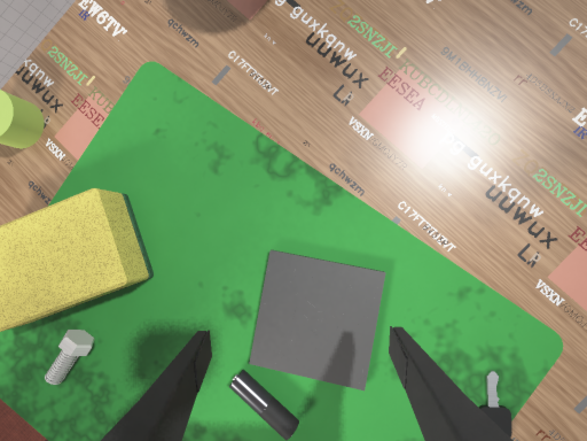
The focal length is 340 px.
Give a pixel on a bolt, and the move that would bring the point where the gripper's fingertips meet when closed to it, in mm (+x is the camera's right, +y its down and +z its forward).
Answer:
(69,354), offset (-154, 30, 59)

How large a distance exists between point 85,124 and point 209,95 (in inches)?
3.83

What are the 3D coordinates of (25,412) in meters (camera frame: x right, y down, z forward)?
(-0.198, 0.142, 0.250)

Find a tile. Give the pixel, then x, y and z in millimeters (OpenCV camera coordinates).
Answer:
[318,318], at (16, 65, 223)

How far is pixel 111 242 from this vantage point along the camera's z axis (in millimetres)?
211

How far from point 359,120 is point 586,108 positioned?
0.143 m

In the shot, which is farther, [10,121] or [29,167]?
[29,167]

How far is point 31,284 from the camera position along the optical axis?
215 mm

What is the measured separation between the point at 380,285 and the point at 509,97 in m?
0.150

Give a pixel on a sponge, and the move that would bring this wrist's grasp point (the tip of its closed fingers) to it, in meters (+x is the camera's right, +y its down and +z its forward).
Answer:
(69, 256), offset (-0.144, -0.038, 0.044)

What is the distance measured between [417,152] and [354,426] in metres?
0.187

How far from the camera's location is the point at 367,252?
0.748ft

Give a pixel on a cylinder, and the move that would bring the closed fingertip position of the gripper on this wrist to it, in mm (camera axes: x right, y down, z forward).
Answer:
(18,122), offset (-195, -129, 68)

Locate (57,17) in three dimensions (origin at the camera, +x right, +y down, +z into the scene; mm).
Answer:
(-328, -282, 471)

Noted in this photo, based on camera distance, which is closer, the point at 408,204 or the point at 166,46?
the point at 408,204

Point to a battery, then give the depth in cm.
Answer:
(264,404), 21.8 cm

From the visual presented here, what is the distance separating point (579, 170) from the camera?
0.708ft

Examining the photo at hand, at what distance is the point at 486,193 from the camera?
0.221 metres

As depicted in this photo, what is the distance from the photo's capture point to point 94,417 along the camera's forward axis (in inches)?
9.62

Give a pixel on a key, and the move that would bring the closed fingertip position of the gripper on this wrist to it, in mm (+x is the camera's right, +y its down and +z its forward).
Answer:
[494,408], offset (124, 58, 44)

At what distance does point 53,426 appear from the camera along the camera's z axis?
0.247 meters

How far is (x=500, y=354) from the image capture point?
0.711ft
